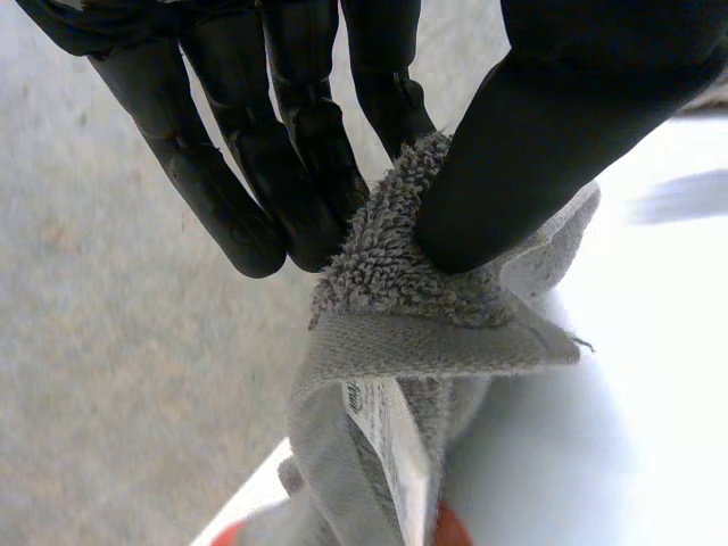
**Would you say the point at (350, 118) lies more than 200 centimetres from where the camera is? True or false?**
false

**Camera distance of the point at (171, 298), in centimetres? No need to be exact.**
59 centimetres

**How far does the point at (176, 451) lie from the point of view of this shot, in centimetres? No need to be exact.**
59 centimetres

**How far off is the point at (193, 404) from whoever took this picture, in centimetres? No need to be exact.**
60 centimetres

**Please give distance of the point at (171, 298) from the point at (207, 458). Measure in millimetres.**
227 millimetres

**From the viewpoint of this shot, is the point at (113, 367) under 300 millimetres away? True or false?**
false

